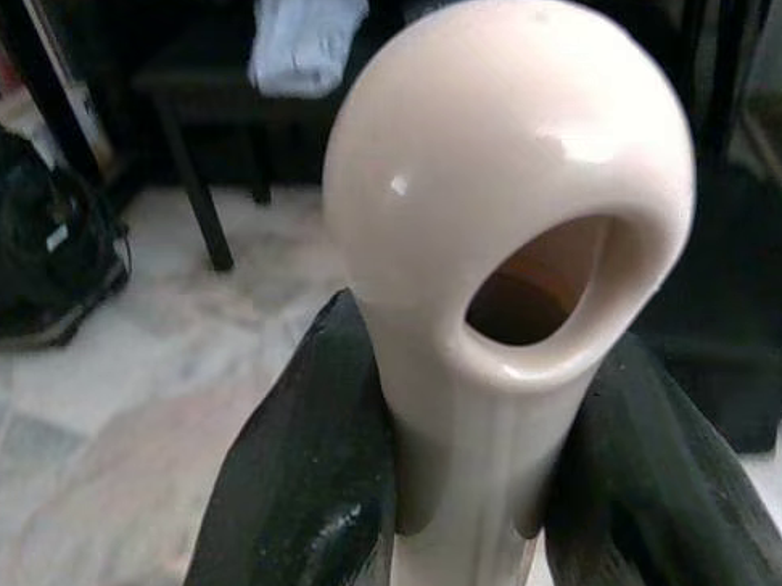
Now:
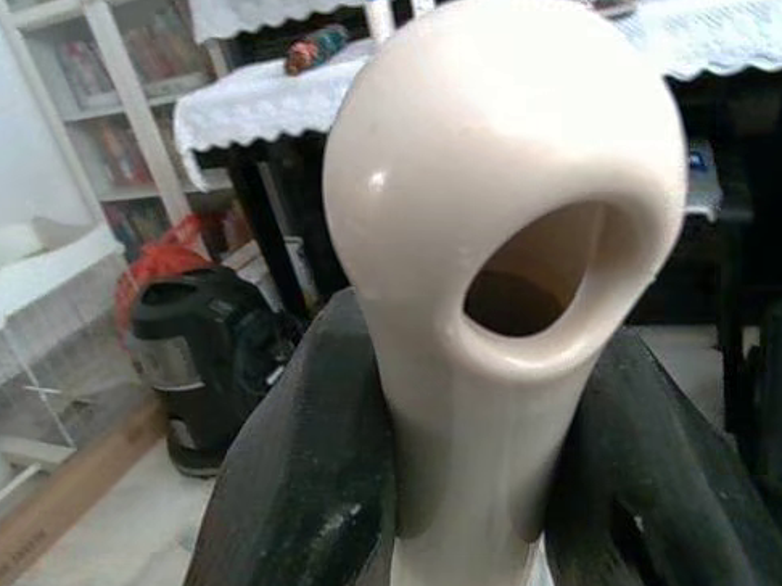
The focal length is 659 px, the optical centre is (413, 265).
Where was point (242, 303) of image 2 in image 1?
[6, 156]
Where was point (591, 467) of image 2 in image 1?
on the gripper
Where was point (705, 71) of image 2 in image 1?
out of view
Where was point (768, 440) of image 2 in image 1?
hidden
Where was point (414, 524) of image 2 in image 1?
on the gripper
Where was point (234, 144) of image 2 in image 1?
out of view
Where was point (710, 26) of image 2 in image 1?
out of view
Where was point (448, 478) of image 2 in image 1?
on the gripper
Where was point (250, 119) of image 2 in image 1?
out of view
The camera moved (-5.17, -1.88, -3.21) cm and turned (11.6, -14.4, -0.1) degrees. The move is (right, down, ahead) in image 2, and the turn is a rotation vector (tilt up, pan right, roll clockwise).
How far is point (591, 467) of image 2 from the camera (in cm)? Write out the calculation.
Match in image 1: it moves with the camera, so can't triangulate
Depth ~ 6.7 cm
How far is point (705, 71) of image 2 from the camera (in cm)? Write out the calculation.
Match in image 1: out of view, so can't triangulate
Depth ~ 93.9 cm
